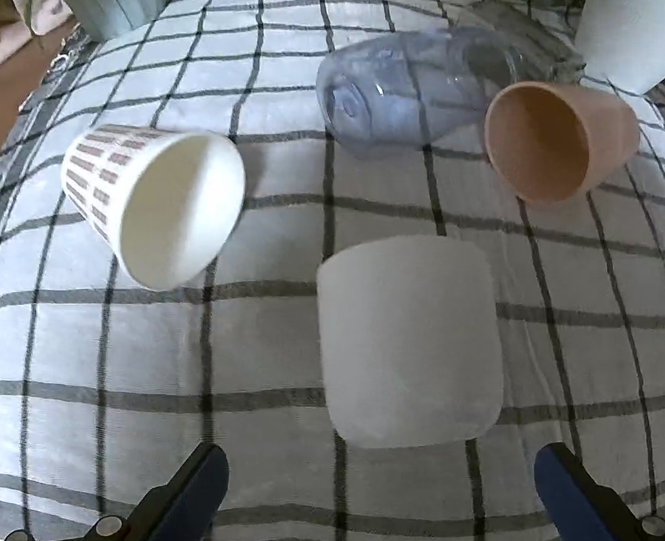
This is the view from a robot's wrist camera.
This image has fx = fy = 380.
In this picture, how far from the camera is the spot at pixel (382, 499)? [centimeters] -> Roughly 13.9 centimeters.
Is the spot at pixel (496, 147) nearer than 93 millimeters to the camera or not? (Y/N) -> N.
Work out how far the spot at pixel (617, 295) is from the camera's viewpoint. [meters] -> Roughly 0.185 meters.
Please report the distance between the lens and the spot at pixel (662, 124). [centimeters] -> Roughly 28.1 centimeters.
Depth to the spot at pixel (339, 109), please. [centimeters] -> Roughly 20.0 centimeters.
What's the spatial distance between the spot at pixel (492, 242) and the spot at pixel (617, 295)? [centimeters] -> Roughly 8.9 centimeters.
